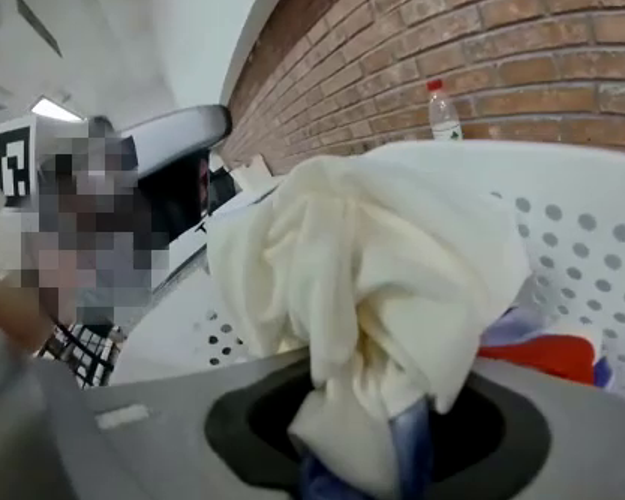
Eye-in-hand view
Depth to the spot at pixel (188, 74), please.

1430 millimeters

Tell me how far it is between the spot at pixel (188, 74) and the spot at pixel (267, 99).

938 millimeters

Is the spot at pixel (248, 51) set back farther from the camera than the spot at pixel (538, 90)? Yes or no?

yes

Depth estimate for the spot at pixel (267, 99), please.

1114 millimeters

What's the 3D distance the spot at pixel (357, 77) to the spot at pixel (538, 90)?

496 millimeters

